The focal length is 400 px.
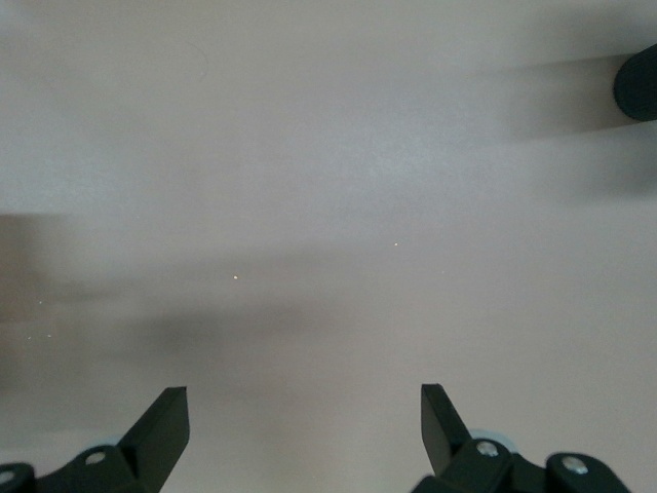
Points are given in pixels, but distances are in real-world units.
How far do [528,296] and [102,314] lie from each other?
654mm

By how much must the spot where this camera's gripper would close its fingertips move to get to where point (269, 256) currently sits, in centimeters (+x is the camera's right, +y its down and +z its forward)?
(-8.2, -4.8, 43.4)

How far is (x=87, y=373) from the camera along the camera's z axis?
62.9 cm

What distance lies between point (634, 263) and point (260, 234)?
0.556 metres

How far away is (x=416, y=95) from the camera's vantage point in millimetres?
563

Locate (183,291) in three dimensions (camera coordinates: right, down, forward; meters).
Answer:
(-0.227, 0.066, 0.608)

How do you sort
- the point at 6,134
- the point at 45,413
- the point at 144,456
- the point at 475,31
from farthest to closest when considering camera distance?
the point at 45,413, the point at 6,134, the point at 475,31, the point at 144,456

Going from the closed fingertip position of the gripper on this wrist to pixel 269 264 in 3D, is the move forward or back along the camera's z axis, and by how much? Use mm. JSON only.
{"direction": "forward", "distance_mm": 435}

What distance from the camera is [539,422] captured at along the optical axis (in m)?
0.615

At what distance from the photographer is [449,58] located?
0.555m

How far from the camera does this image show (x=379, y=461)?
631 mm

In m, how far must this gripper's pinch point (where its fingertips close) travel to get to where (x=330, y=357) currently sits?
0.463

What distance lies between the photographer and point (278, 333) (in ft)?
2.006

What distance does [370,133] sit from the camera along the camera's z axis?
22.49 inches

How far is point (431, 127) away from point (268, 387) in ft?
1.521

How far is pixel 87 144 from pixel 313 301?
16.15 inches

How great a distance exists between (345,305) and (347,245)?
0.298ft

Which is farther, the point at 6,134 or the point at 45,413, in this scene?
the point at 45,413

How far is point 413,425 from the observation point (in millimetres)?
622

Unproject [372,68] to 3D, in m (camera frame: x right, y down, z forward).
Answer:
(0.058, -0.255, 0.561)

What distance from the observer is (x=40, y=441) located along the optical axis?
64.5 centimetres

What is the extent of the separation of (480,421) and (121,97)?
733mm

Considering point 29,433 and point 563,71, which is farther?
point 29,433

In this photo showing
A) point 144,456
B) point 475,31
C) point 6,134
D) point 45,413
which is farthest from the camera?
point 45,413

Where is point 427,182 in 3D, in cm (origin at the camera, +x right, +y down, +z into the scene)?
(14.0, -9.6, 57.7)

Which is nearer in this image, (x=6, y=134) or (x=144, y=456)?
(x=144, y=456)

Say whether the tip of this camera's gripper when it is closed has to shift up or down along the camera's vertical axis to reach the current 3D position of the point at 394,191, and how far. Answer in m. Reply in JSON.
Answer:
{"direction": "up", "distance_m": 0.142}
